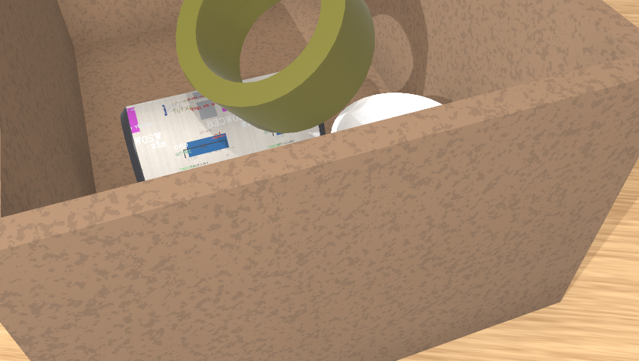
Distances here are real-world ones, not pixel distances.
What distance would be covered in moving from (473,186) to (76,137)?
0.269 meters

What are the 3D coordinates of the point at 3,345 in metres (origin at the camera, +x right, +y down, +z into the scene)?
(-0.178, 0.093, 0.338)

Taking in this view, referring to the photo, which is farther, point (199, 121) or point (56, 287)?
point (199, 121)

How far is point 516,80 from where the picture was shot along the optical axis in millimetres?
315

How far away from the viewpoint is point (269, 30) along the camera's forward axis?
0.544m

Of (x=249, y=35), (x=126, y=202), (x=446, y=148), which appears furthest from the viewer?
(x=249, y=35)

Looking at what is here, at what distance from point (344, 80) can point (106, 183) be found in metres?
0.195

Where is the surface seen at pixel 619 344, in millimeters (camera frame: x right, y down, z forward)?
(168, 91, 335)

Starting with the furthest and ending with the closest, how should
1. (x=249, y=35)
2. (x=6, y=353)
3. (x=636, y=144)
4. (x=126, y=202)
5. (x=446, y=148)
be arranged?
1. (x=249, y=35)
2. (x=6, y=353)
3. (x=636, y=144)
4. (x=446, y=148)
5. (x=126, y=202)

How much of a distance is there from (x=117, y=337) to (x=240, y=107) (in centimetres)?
13.7

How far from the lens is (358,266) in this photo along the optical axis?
0.247m

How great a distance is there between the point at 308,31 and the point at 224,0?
0.653 feet

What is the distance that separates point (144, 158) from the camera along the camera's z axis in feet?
1.172

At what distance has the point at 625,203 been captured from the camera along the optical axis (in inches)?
15.96

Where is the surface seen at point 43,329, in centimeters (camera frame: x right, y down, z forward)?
(-9.4, 5.1, 20.4)

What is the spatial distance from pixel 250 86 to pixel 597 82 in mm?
165

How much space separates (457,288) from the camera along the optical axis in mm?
293

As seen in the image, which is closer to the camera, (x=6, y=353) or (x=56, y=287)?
(x=56, y=287)

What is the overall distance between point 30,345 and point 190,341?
5.9 cm

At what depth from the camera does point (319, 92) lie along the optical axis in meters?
0.315

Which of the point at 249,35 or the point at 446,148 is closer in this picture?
the point at 446,148

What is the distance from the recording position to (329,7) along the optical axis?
0.995 ft

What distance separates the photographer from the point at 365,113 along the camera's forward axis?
0.366 metres
